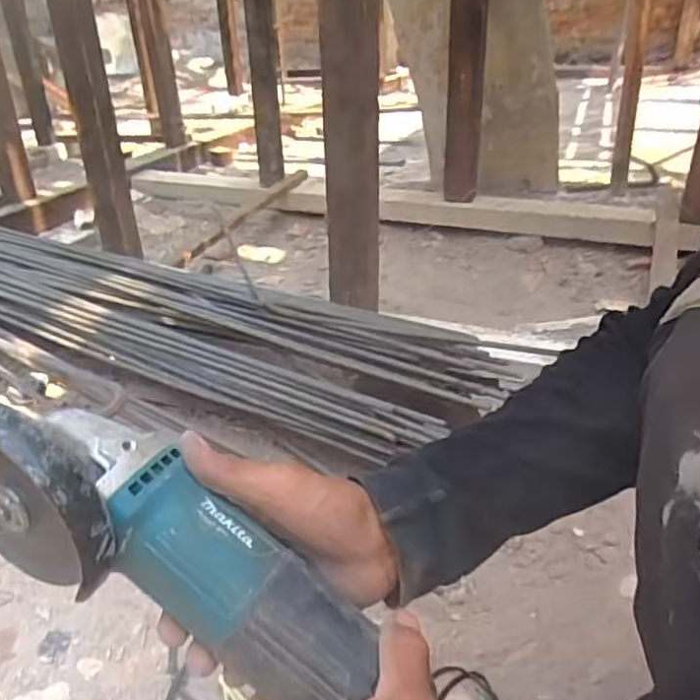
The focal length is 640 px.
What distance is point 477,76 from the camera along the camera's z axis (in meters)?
1.474

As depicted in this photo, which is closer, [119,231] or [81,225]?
[119,231]

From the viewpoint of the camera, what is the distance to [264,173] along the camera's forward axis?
5.375 feet

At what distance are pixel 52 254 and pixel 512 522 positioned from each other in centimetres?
109.9

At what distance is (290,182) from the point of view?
1642 millimetres

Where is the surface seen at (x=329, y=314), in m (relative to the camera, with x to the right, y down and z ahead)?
(-0.030, -0.050, 0.897)

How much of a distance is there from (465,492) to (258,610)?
0.125 metres

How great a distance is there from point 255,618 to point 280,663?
0.076 ft

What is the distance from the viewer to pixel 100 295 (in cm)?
105.7

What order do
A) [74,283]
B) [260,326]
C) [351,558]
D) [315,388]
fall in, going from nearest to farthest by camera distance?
[351,558]
[315,388]
[260,326]
[74,283]

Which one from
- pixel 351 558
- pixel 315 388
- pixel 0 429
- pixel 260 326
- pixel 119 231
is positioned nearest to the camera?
pixel 0 429

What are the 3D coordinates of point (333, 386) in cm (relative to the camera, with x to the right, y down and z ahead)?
(-2.2, 4.5, 80.2)

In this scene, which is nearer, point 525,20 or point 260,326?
point 260,326

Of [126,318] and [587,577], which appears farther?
[126,318]

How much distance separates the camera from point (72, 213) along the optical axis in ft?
5.336

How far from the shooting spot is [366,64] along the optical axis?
836 millimetres

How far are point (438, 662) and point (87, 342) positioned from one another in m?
0.684

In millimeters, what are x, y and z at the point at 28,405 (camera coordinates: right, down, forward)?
(-524, 90, 1003)

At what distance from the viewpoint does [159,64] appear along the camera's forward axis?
6.356 feet

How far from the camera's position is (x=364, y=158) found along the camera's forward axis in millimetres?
905

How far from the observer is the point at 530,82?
154.1 cm

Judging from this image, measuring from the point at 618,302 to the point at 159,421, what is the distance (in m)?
0.864

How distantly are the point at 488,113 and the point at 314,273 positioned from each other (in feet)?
1.994
